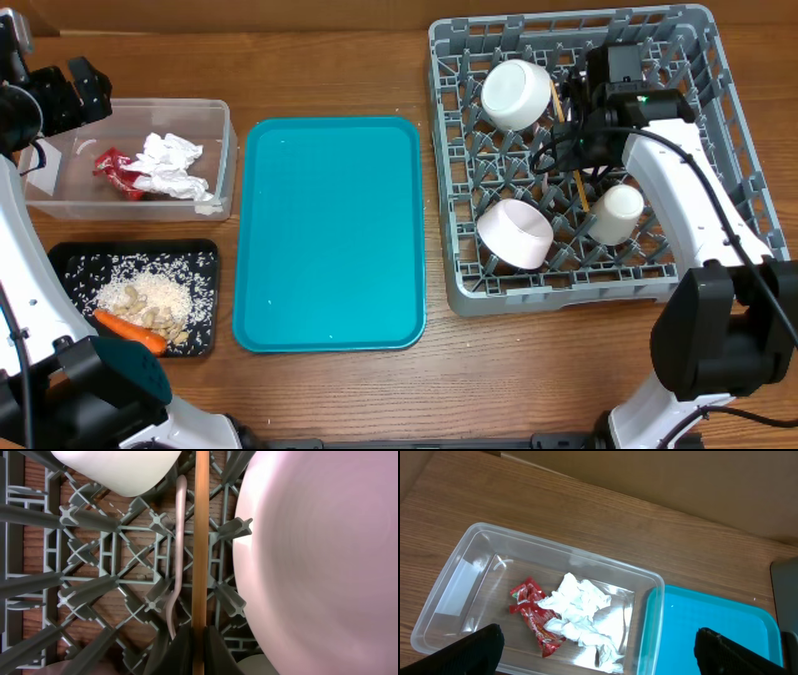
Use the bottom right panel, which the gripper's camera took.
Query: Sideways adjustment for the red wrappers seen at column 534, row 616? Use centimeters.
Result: 10.8 cm to the left.
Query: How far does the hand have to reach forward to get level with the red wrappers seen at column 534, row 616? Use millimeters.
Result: Approximately 192 mm.
